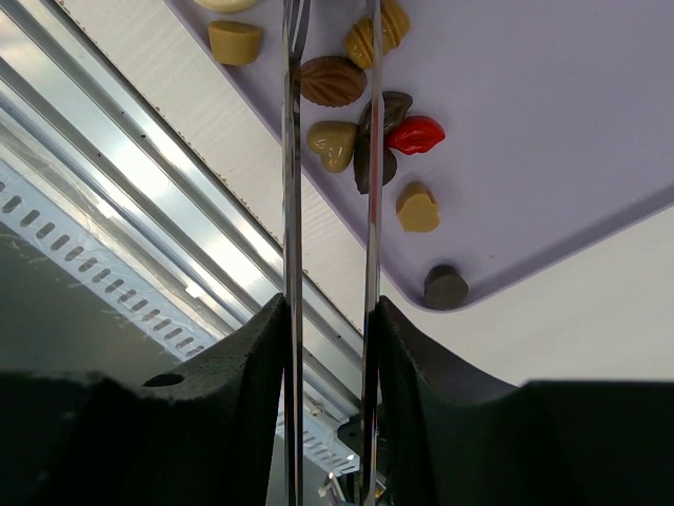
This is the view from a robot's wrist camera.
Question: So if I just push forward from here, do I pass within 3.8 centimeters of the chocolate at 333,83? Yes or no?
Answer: Yes

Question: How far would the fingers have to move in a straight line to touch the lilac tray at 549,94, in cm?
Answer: 16.8 centimeters

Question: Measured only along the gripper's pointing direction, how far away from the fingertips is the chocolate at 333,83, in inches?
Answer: 4.3 inches

